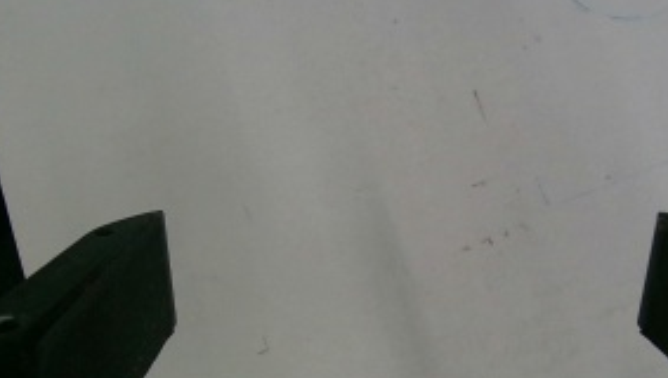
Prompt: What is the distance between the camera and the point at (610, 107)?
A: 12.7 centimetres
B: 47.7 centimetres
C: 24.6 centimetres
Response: C

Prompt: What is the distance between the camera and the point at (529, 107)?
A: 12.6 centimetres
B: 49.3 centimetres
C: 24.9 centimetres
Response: C

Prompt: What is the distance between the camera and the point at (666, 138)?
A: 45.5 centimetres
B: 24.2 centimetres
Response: B

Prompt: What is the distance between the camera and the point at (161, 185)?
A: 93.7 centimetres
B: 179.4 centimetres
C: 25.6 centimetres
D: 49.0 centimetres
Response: C

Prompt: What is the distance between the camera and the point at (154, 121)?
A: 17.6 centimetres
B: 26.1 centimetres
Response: B

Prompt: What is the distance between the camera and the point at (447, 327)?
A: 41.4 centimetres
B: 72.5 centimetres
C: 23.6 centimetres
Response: C

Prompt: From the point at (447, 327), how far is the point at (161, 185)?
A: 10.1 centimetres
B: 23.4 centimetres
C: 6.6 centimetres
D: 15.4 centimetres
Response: D

